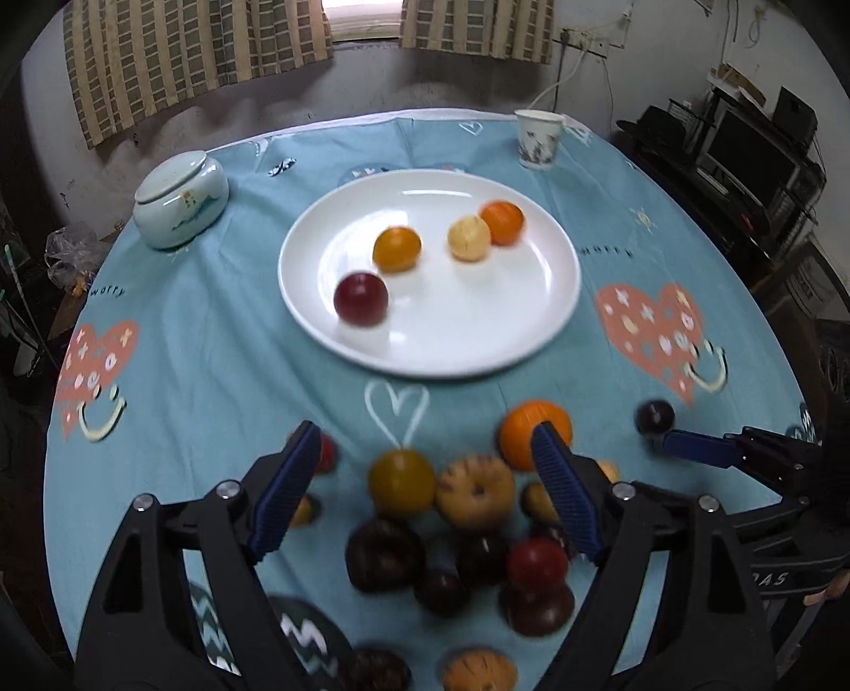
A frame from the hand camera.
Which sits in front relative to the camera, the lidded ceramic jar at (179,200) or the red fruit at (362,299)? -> the red fruit
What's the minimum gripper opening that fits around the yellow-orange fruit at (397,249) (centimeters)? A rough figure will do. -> approximately 4 cm
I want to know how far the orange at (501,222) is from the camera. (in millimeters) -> approximately 273 mm
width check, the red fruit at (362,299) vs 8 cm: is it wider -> no
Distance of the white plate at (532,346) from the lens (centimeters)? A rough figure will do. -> approximately 20 cm
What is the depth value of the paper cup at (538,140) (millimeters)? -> approximately 368 mm
